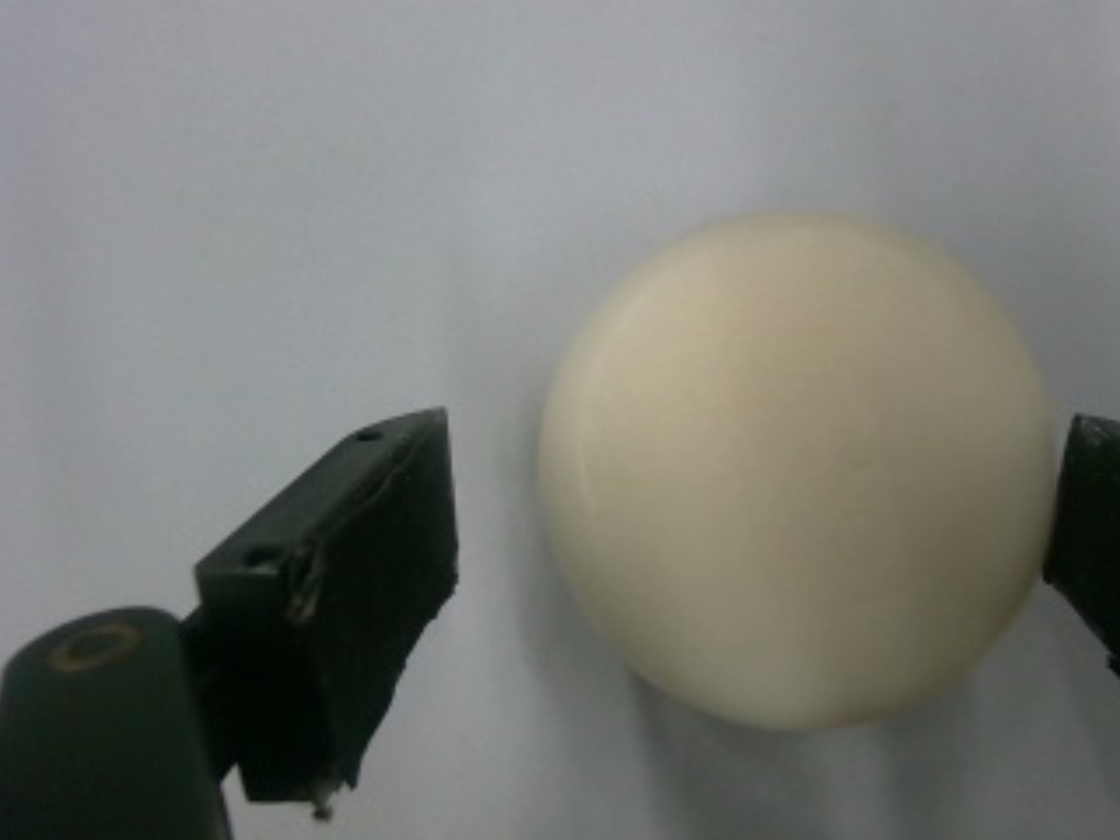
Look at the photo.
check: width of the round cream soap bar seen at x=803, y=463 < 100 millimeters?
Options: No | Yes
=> Yes
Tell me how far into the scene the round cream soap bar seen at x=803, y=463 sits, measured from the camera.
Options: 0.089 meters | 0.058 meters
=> 0.089 meters
